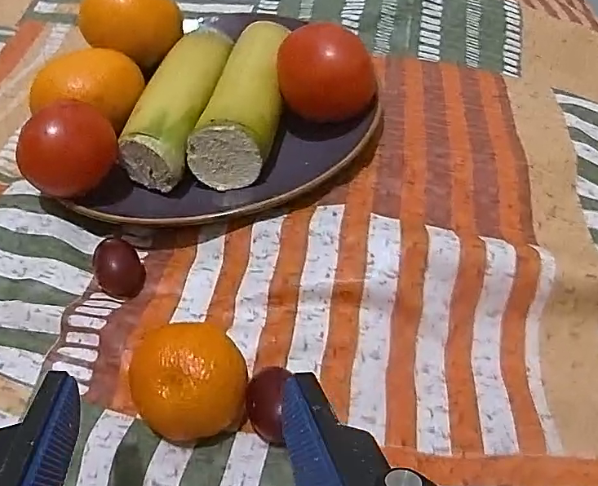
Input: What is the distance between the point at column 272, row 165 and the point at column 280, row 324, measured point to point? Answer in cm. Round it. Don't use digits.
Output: nine centimetres
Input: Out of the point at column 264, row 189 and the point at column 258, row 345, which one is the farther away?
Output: the point at column 264, row 189
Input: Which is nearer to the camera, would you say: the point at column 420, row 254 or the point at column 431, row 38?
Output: the point at column 420, row 254
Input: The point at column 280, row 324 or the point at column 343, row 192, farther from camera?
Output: the point at column 343, row 192
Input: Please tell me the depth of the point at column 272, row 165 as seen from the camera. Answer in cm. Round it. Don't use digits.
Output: twenty-four centimetres
